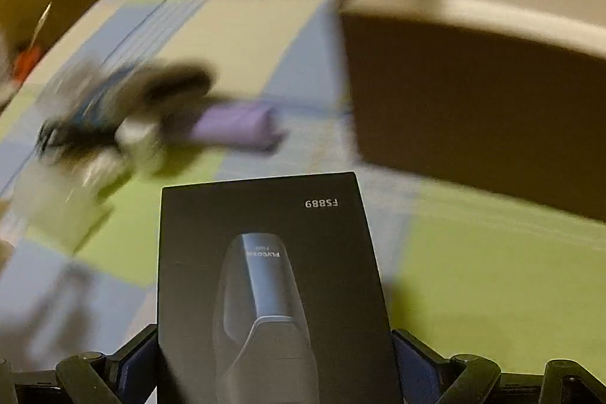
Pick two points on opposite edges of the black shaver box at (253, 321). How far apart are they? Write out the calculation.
Physical size ≈ 6.7 cm
Edge pixels: (158, 325), (387, 317)
Size in pixels = √((387 − 158)² + (325 − 317)²) = 229 px
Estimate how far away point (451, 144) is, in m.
0.236
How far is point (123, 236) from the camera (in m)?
0.305
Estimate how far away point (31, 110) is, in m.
0.441
